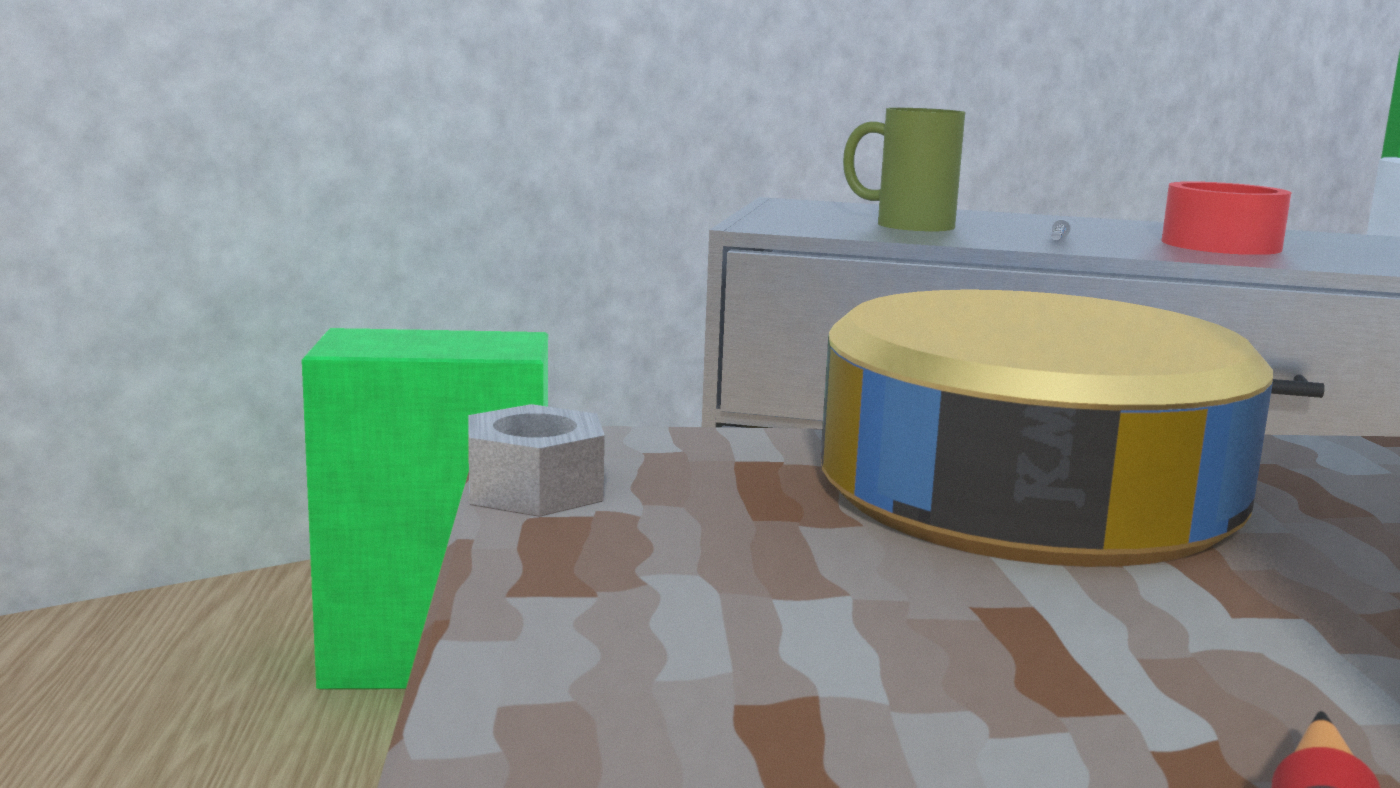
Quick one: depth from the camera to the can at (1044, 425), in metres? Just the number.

0.222

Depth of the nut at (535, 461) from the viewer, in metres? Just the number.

0.243

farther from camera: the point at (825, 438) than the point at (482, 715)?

Yes.

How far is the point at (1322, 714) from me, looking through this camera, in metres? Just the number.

0.169

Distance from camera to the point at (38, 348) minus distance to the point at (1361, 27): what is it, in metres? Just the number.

-1.648

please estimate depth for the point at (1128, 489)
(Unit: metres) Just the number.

0.224

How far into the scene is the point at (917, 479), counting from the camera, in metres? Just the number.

0.235

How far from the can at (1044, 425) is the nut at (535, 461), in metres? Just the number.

0.092

